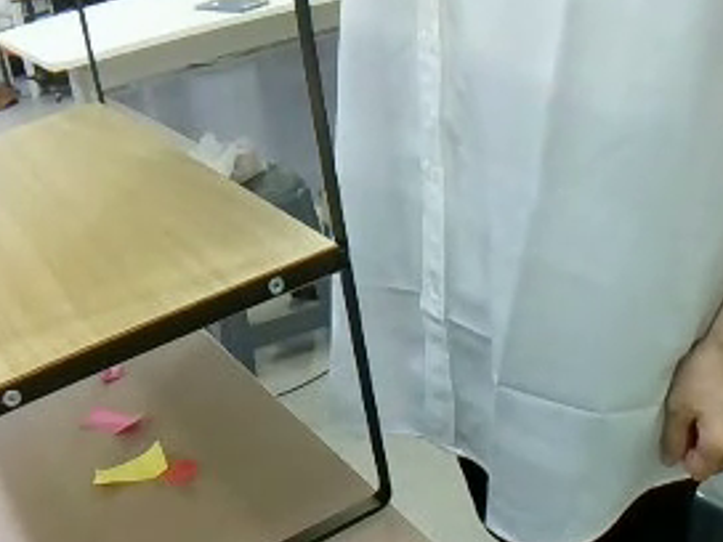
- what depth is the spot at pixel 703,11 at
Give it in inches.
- 18.5 in
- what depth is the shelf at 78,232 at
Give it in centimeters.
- 51.9 cm
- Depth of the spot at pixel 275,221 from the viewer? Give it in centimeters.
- 48.9 cm
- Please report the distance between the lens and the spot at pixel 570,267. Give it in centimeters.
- 54.4 cm
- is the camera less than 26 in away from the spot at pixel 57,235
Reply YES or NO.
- YES
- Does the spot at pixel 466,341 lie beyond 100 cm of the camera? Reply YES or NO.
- NO
